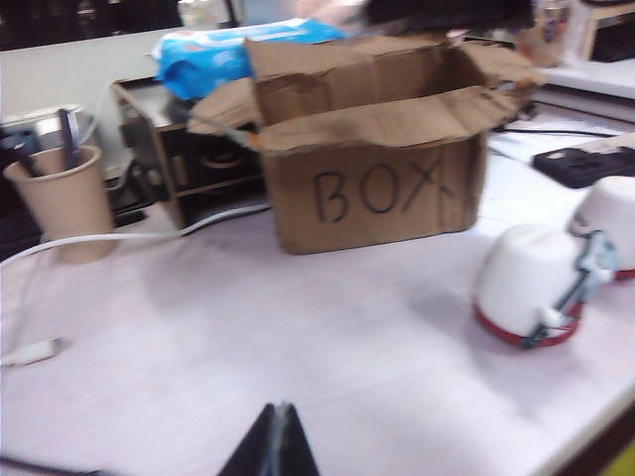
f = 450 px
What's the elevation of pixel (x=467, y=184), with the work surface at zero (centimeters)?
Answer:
4.8
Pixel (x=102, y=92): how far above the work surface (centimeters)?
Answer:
9.8
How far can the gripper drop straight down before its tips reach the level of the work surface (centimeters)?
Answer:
14.2
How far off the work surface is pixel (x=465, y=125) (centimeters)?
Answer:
12.1
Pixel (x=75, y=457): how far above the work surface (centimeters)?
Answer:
0.0
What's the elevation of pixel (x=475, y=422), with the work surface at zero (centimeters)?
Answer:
0.0
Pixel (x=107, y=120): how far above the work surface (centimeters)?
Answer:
6.5
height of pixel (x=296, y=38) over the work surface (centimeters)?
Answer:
15.7
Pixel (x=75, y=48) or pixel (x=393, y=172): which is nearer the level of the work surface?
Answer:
pixel (x=393, y=172)
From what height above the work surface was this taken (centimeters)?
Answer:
22.4
